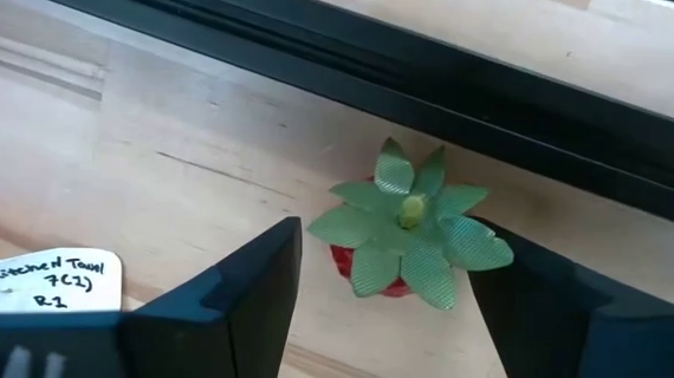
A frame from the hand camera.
- fingertip-to-green leaf crown lateral offset (mm): 1 to the right
- the black rail lateral offset from jaws (mm): 12 to the right
- fingertip-to-paper label distance (mm): 129
- the black rail camera depth (mm): 99
